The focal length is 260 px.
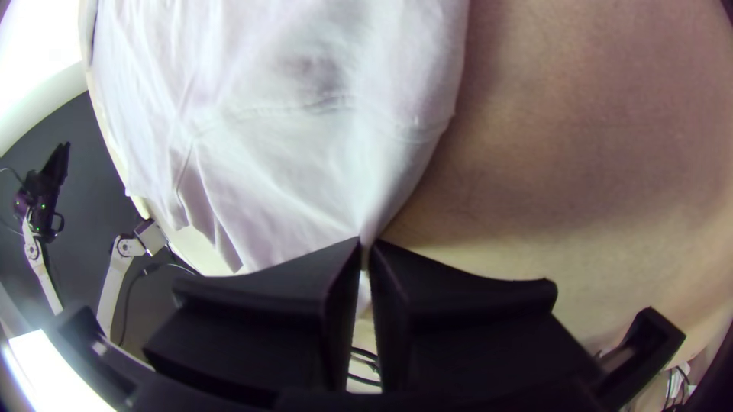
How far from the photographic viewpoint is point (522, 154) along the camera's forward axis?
0.064 metres

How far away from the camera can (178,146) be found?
14.6 centimetres

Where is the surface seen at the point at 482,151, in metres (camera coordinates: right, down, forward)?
(0.034, -0.006, 0.070)

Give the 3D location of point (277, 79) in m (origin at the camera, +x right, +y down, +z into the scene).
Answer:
(-0.030, -0.033, 0.083)

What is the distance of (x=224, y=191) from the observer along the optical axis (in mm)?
140

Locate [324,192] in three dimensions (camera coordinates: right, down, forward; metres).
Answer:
(-0.016, 0.007, 0.103)

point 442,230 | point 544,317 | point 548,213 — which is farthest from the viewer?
point 442,230

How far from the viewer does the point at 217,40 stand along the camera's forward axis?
0.088m

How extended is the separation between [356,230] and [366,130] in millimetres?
45

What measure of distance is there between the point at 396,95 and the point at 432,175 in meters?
0.029

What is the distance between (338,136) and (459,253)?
0.206 ft

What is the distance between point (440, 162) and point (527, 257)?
5.1 centimetres

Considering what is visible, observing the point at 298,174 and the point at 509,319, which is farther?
the point at 298,174

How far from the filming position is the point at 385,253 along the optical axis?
0.077 metres

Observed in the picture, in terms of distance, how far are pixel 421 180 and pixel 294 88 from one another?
0.052 metres

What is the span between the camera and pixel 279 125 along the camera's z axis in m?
0.095

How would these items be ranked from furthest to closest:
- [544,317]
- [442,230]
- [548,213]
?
[442,230]
[548,213]
[544,317]

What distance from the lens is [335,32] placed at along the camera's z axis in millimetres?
66

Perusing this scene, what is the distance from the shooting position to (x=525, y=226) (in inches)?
2.94

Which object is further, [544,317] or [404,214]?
[404,214]

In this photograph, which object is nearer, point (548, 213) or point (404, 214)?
point (548, 213)

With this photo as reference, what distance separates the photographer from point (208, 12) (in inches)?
3.35

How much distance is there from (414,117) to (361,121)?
19 millimetres
